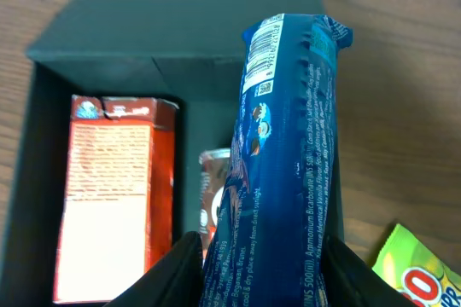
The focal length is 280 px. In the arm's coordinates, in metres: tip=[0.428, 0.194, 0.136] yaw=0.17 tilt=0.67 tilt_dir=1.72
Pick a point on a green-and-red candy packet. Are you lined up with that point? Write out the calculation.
Green-and-red candy packet: pixel (430, 273)
Spot straight below the gripper: (256, 253)
Gap right in the image: about 0.140 m
Gap up in the image: about -0.030 m
Image right, in the arm's axes = (cos(yaw), sin(yaw)) = (cos(0.17), sin(0.17)) = (0.986, 0.169)
Image up, in the arm's axes = (-sin(yaw), cos(yaw)) = (-0.169, 0.986)
Move = gap right * image right + gap up * image up = 0.140 * (0.986, 0.169) + (-0.030) * (-0.169, 0.986) = (0.143, -0.006) m
Target = tip + move = (0.428, 0.194) + (0.143, -0.006) = (0.571, 0.188) m
Distance to move = sqrt(0.143^2 + (-0.006)^2) = 0.143 m
Lined up (within 0.02 m)? 0.143 >= 0.02, so no
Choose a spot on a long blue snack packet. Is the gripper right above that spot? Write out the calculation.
Long blue snack packet: pixel (280, 153)
Spot straight below the gripper: (256, 253)
Gap right in the image: about 0.007 m
Gap up in the image: about 0.031 m
Image right, in the arm's axes = (cos(yaw), sin(yaw)) = (cos(0.17), sin(0.17)) = (0.986, 0.169)
Image up, in the arm's axes = (-sin(yaw), cos(yaw)) = (-0.169, 0.986)
Move = gap right * image right + gap up * image up = 0.007 * (0.986, 0.169) + 0.031 * (-0.169, 0.986) = (0.002, 0.032) m
Target = tip + move = (0.428, 0.194) + (0.002, 0.032) = (0.430, 0.226) m
Distance to move = sqrt(0.002^2 + 0.032^2) = 0.032 m
Lined up (within 0.02 m)? 0.032 >= 0.02, so no
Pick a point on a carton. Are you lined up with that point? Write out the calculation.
Carton: pixel (114, 196)
Spot straight below the gripper: (256, 253)
Gap right in the image: about -0.097 m
Gap up in the image: about 0.027 m
Image right, in the arm's axes = (cos(yaw), sin(yaw)) = (cos(0.17), sin(0.17)) = (0.986, 0.169)
Image up, in the arm's axes = (-sin(yaw), cos(yaw)) = (-0.169, 0.986)
Move = gap right * image right + gap up * image up = -0.097 * (0.986, 0.169) + 0.027 * (-0.169, 0.986) = (-0.100, 0.010) m
Target = tip + move = (0.428, 0.194) + (-0.100, 0.010) = (0.328, 0.204) m
Distance to move = sqrt((-0.100)^2 + 0.010^2) = 0.100 m
Lined up (within 0.02 m)? 0.100 >= 0.02, so no
